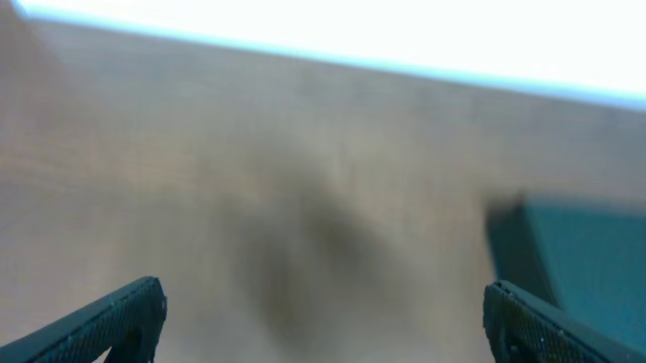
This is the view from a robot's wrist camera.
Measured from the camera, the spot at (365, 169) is 455 mm away.
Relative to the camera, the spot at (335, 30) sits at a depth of 557 mm.
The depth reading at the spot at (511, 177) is 475 mm.
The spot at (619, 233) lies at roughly 331 mm from the camera.
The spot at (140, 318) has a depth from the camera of 84 mm.
